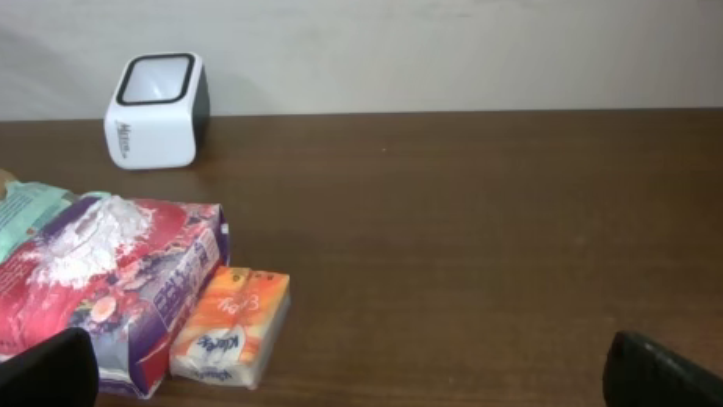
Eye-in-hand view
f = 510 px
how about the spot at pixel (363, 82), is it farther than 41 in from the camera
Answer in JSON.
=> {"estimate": false}
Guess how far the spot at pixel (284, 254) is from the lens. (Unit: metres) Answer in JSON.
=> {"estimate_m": 0.40}
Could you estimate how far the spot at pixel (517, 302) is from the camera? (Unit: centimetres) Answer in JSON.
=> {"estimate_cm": 35}
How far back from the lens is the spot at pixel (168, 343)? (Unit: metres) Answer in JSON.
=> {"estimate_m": 0.29}
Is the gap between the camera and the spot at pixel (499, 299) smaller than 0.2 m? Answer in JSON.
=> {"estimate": false}
